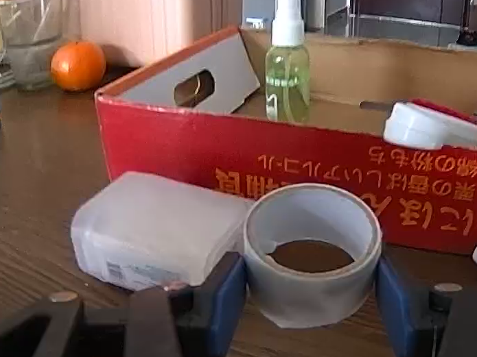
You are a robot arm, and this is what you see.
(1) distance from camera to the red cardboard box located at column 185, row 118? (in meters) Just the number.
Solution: 0.293
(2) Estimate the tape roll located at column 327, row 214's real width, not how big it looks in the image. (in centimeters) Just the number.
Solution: 3.5
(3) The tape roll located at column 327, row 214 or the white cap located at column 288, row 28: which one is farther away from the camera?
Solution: white cap
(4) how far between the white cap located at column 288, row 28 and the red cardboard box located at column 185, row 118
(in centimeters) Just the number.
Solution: 10.3
